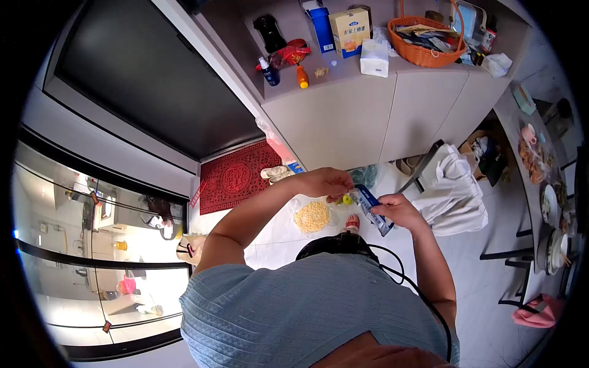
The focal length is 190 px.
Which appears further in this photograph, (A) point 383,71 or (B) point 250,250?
(B) point 250,250

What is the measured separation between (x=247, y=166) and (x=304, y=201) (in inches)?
25.63

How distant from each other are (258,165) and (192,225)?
981 mm

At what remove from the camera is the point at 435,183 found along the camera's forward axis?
61.1 cm

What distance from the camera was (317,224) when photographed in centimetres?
142.3

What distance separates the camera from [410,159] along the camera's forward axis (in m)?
1.302

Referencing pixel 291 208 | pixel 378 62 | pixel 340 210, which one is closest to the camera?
pixel 378 62

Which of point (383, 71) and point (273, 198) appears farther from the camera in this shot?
point (383, 71)

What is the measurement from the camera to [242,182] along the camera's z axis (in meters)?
1.693

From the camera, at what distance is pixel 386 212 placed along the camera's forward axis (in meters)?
0.380

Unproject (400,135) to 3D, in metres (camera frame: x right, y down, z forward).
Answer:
(0.571, -0.315, 0.963)

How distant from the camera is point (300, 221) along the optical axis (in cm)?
146.7

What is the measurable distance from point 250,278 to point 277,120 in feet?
1.918

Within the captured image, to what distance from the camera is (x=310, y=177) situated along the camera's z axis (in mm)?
372

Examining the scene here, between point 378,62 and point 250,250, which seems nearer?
point 378,62

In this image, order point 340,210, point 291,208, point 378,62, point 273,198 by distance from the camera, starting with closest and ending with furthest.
1. point 273,198
2. point 378,62
3. point 340,210
4. point 291,208

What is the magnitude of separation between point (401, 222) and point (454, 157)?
0.341 meters

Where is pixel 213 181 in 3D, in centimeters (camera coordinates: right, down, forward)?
(-89.7, -8.2, 178.4)

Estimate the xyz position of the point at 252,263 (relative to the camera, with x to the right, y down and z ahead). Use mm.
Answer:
(-413, 622, 1469)

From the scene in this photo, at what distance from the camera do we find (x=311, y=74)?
0.576 m

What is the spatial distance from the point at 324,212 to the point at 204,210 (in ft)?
4.011

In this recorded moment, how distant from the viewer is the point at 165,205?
5.226 feet

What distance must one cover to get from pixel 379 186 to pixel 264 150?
1041mm
